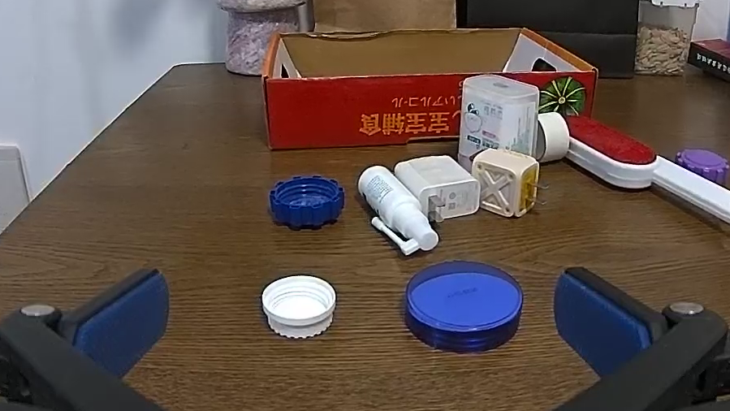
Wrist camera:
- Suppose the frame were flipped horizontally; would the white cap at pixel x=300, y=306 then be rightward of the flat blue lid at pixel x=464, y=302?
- Yes
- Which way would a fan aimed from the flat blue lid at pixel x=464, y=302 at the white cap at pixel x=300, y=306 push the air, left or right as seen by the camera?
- Left
